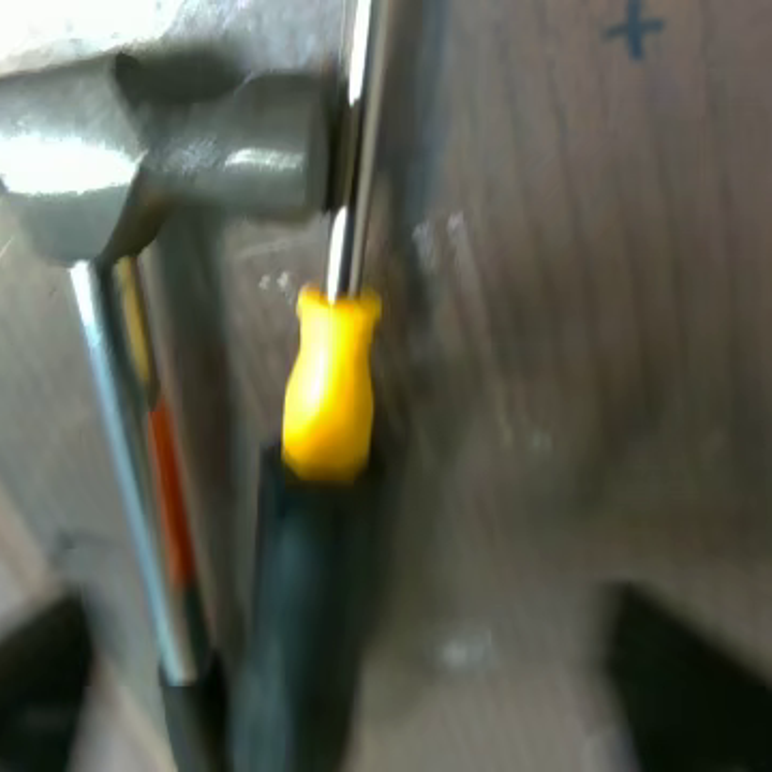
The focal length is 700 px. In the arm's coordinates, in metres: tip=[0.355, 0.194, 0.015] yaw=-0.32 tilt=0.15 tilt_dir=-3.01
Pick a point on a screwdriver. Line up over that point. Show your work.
Screwdriver: pixel (318, 470)
Going straight down, the gripper lands at: (353, 595)
Error right in the image: about -0.005 m
Error up in the image: about 0.021 m
Image right, in the arm's axes = (cos(yaw), sin(yaw)) = (cos(-0.32), sin(-0.32)) = (0.949, -0.315)
Image up, in the arm's axes = (-sin(yaw), cos(yaw)) = (0.315, 0.949)
Move = error right * image right + error up * image up = -0.005 * (0.949, -0.315) + 0.021 * (0.315, 0.949) = (0.002, 0.022) m
Goal = tip + move = (0.355, 0.194) + (0.002, 0.022) = (0.357, 0.216) m
Distance to move = sqrt(0.002^2 + 0.022^2) = 0.022 m
Already lined up (within 0.02 m)? 0.022 >= 0.02, so no
